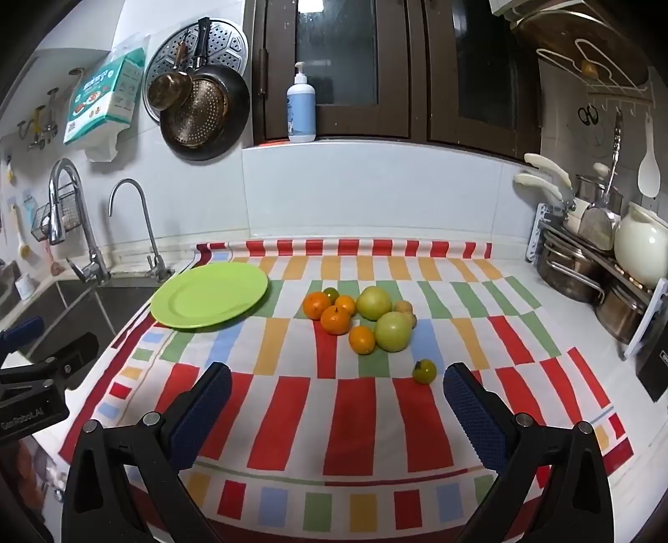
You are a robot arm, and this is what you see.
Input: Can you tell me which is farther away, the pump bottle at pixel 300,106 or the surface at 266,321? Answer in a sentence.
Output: The farther one is the pump bottle at pixel 300,106.
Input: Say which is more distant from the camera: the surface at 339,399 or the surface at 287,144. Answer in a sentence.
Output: That's the surface at 287,144.
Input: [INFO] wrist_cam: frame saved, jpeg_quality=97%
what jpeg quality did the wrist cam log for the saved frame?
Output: 97%
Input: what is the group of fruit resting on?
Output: The fruit is resting on a colourful striped cloth.
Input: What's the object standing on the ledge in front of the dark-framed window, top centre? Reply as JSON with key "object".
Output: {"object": "pump bottle"}
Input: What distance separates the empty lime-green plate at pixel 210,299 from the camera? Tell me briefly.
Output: Close to 16.1 inches.
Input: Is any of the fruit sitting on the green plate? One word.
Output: No
